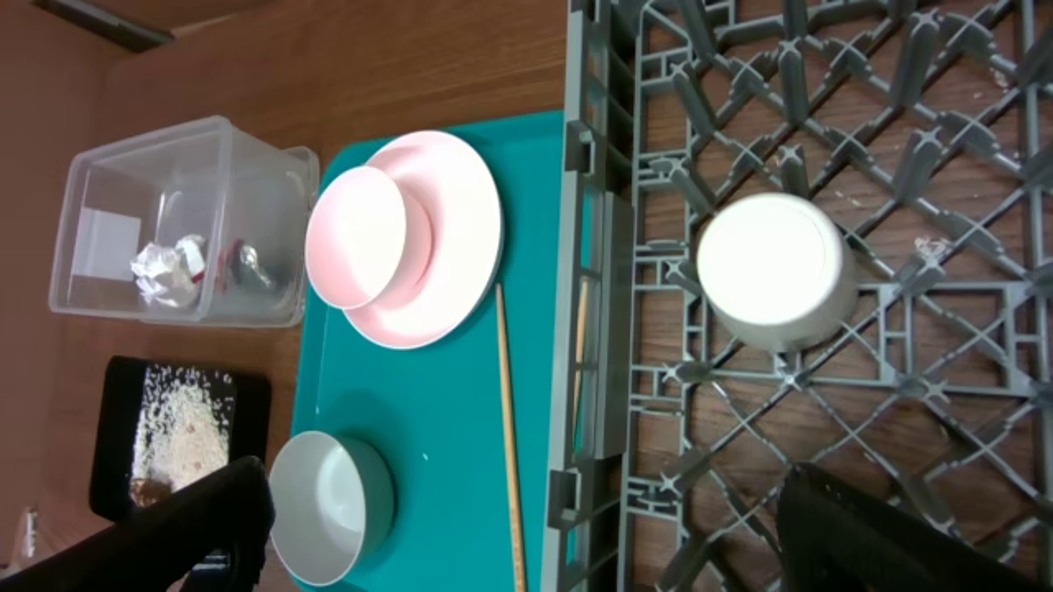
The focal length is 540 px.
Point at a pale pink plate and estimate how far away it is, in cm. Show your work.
Pixel: (436, 170)
Opposite edges: (414, 348), (445, 133)
Size in the image = √((445 − 414)² + (348 − 133)²) = 217 px
Real size ≈ 18.0 cm
Distance from the camera = focal length × real size / size in the image = 540 × 18.0 / 217 = 44.8 cm
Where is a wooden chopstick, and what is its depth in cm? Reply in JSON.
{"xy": [502, 329], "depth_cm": 41.1}
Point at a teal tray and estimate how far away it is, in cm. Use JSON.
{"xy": [407, 400], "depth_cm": 45.4}
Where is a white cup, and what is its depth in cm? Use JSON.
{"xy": [777, 263], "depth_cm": 21.8}
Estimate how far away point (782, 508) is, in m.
0.094
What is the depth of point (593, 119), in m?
0.328
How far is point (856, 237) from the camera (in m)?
0.277
